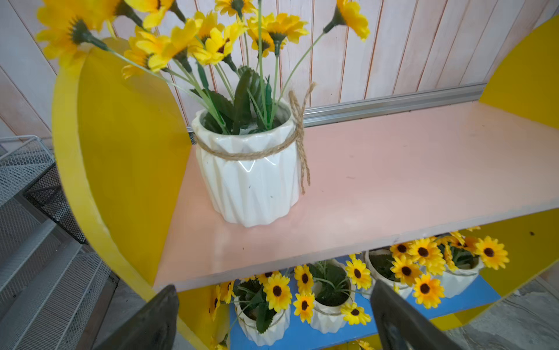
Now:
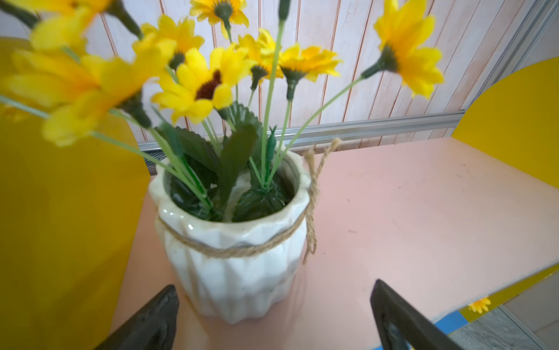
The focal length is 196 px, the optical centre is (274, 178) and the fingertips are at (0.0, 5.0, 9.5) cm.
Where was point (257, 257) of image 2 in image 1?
[256, 161]
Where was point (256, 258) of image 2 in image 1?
[256, 162]
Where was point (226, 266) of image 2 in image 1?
[237, 166]
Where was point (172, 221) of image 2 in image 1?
[204, 137]
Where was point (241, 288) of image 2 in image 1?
[248, 186]
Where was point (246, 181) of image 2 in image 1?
[254, 125]
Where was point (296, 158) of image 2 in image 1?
[289, 103]
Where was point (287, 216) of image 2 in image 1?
[275, 131]
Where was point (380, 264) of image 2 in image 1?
[369, 200]
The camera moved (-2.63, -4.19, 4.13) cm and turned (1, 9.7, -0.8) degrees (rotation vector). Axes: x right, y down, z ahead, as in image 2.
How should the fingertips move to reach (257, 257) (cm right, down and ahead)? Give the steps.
In image 1: (256, 161)
Lens distortion: small
Without the rotation = (256, 161) rotated by (-1, -9.7, 0.8) degrees = (222, 163)
Disparity in y = 163 - 257 = -94 px
Pixels from centre = 163 - 178 = -15 px
Depth = (focal length × move down - pixels from centre × move ahead) / disparity = (196 × (-4.19) - (-15) × 4.13) / (-94) = (-821.24 - (-61.95)) / (-94) = -759.29 / (-94) = 8.1 cm
Right of the camera ≈ -0.7 cm
Down from the camera ≈ 3.0 cm
Offset = (right, down, depth) - fingertips = (-0.7, 3.0, 8.1) - (0.0, 5.0, 9.5) = (-0.7, -2.0, -1.4) cm
Is that point where the fingertips would close? no
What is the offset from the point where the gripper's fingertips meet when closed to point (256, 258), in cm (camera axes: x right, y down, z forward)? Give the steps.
In image 1: (256, 162)
Lens distortion: small
Without the rotation = (256, 162) rotated by (-1, -9.7, 0.8) degrees = (222, 165)
Disparity in y = 165 - 258 = -93 px
Pixels from centre = 165 - 178 = -13 px
Depth = (focal length × move down - pixels from centre × move ahead) / disparity = (196 × (-4.19) - (-13) × 4.13) / (-93) = (-821.24 - (-53.69)) / (-93) = -767.55 / (-93) = 8.3 cm
Right of the camera ≈ -0.7 cm
Down from the camera ≈ 3.1 cm
Offset = (right, down, depth) - fingertips = (-0.7, 3.1, 8.3) - (0.0, 5.0, 9.5) = (-0.7, -1.9, -1.2) cm
Is that point where the fingertips would close? no
